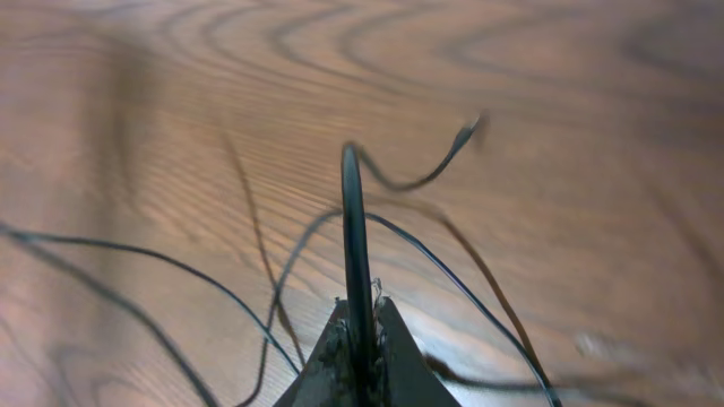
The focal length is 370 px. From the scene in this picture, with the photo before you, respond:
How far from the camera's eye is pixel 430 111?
12.64 inches

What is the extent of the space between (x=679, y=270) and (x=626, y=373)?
76mm

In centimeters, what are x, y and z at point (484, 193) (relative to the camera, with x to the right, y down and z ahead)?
(10.1, -0.6, 29.3)

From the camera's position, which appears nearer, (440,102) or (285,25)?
(440,102)

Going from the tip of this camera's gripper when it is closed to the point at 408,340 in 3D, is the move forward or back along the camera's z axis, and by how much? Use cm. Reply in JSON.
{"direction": "back", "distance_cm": 2.4}

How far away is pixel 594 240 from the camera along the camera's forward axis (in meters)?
0.26

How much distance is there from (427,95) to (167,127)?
332 millimetres

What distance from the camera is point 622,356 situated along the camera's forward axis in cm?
24.2

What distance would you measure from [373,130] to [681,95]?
0.23 metres

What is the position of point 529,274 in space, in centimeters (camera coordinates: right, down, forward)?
(12.7, 5.4, 27.2)

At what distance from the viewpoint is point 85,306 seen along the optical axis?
0.49 metres

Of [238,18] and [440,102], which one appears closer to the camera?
[440,102]

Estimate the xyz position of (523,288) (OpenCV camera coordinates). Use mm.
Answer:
(123, 65, 272)

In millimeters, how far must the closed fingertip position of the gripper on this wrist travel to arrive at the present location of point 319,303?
256

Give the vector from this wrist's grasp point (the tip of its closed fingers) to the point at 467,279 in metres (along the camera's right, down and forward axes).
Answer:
(0.086, 0.027, 0.195)

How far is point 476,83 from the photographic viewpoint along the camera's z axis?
0.31 m

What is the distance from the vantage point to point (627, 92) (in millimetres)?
261

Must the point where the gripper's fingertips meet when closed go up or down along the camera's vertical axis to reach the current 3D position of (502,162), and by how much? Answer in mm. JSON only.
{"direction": "up", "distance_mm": 66}

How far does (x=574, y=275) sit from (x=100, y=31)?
2.302 ft

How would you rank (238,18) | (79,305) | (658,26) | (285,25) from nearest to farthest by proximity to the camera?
(658,26)
(285,25)
(238,18)
(79,305)

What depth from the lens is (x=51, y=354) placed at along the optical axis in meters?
0.50

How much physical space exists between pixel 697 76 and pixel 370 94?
0.24 m

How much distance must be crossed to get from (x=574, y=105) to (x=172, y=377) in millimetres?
474

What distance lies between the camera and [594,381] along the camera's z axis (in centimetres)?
24.7

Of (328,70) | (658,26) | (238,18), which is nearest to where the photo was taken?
(658,26)

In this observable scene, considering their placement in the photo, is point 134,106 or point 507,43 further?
point 134,106

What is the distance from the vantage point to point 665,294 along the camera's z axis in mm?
237
